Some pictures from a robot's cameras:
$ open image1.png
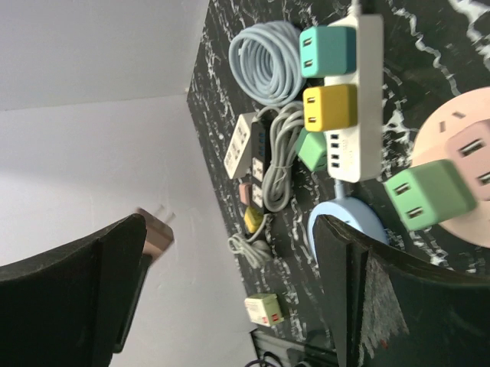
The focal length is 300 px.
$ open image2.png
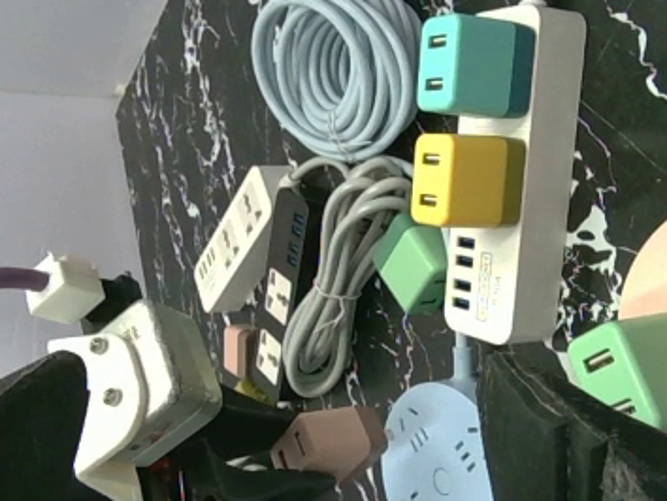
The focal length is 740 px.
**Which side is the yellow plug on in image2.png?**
right

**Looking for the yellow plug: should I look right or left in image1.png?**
right

